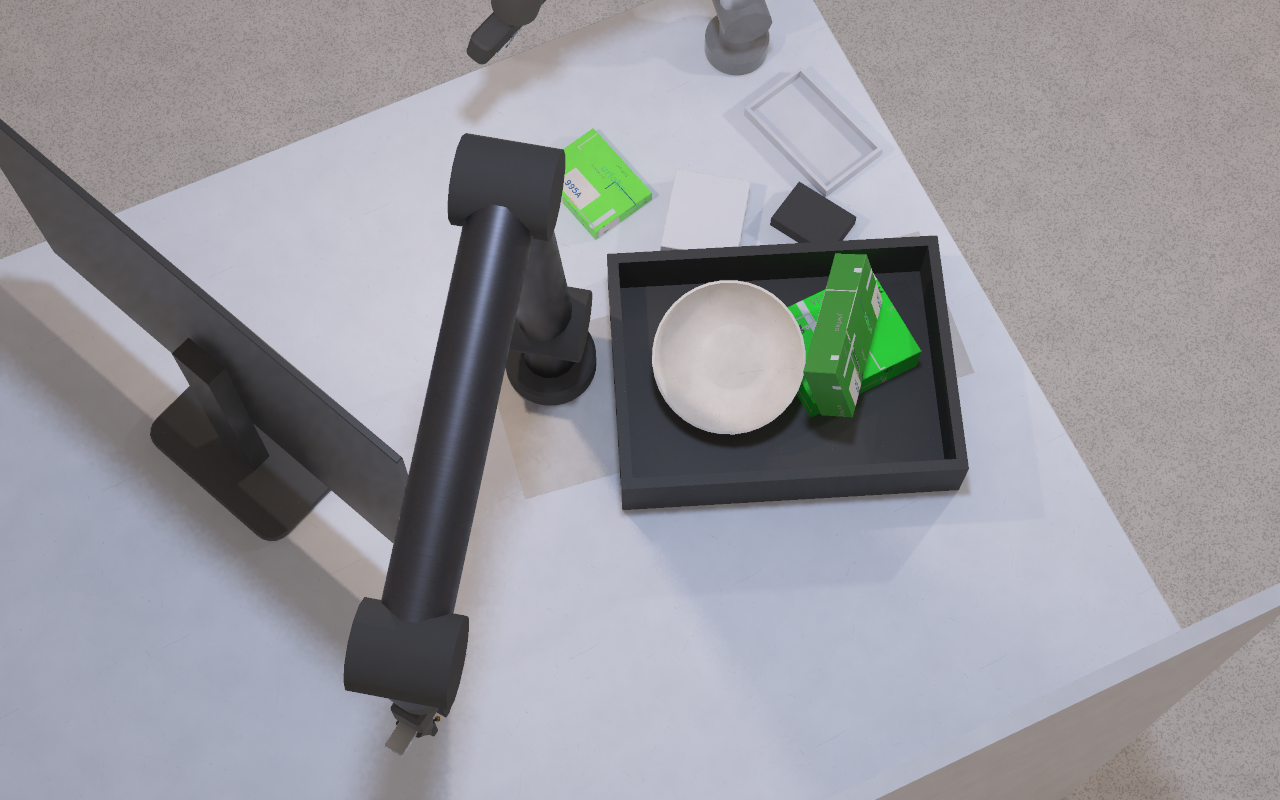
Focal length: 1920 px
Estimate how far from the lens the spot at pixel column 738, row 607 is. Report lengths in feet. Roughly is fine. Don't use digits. seven feet
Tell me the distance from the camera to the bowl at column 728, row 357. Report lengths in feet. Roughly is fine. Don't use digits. eight feet
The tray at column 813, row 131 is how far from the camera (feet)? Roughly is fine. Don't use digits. eight feet
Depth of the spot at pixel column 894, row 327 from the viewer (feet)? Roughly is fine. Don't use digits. eight feet
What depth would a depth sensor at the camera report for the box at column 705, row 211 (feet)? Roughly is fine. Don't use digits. eight feet
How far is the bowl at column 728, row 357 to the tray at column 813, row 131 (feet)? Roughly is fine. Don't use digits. one foot
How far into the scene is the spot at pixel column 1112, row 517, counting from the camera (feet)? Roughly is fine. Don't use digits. seven feet
